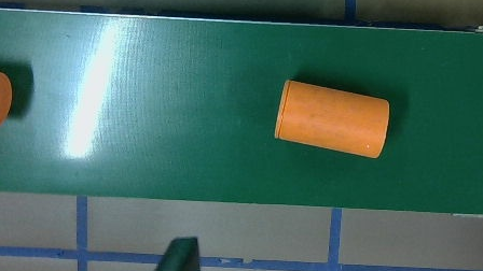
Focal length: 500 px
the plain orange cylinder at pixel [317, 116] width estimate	44 mm
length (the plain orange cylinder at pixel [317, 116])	82 mm
